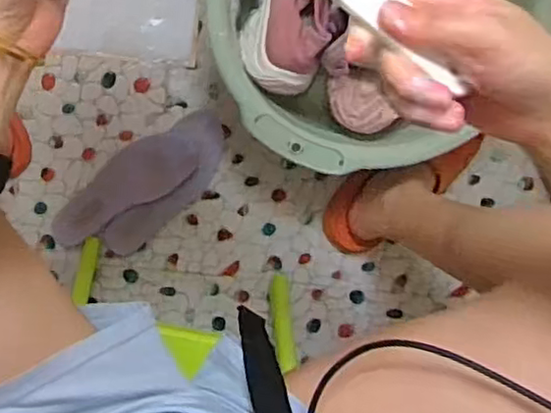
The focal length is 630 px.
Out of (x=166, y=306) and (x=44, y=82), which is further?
(x=166, y=306)

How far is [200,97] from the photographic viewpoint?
0.77 m

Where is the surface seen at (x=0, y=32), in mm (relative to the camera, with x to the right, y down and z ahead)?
(-144, -91, 302)

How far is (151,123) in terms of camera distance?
772 mm

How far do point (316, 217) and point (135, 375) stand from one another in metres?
0.37

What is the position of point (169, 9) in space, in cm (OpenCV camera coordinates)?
(-13.1, -24.1, 74.7)

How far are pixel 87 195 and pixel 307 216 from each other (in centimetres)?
28.2

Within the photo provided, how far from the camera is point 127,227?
793mm

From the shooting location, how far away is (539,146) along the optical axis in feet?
1.22

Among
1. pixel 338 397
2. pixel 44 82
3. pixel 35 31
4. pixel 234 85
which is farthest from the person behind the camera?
pixel 44 82

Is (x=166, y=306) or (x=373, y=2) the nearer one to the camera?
(x=373, y=2)

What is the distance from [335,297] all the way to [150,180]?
0.28m

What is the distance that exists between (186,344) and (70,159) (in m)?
0.30

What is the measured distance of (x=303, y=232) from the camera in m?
0.83

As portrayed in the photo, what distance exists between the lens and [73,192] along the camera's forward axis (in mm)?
769

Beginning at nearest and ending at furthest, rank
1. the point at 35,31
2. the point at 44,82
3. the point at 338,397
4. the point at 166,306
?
the point at 35,31
the point at 338,397
the point at 44,82
the point at 166,306

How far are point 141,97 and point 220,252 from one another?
225mm

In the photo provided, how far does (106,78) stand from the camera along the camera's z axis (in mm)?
752

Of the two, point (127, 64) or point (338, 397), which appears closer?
point (338, 397)

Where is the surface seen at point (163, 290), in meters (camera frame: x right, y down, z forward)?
(-0.151, 0.112, 0.817)

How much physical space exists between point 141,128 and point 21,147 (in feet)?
0.50

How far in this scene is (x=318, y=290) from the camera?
2.777 feet

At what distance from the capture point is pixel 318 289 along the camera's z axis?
0.85 m
